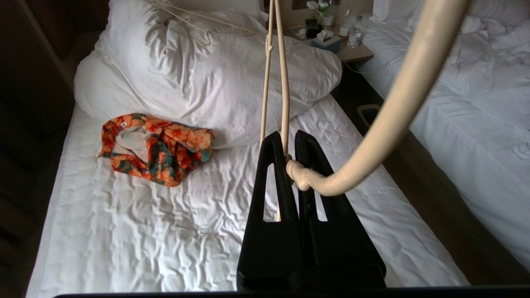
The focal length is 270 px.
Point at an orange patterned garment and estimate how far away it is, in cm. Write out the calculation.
Pixel: (177, 144)
Endpoints: (148, 179), (162, 120)
Size in the image = √((162 − 148)² + (179 − 120)²) = 61 px
Physical size ≈ 22.1 cm
Distance = focal length × physical size ÷ size in the image = 270 × 22.1 ÷ 61 = 97.8 cm
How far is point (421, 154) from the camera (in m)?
1.744
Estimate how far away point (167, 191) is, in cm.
94.0
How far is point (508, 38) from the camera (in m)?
1.346
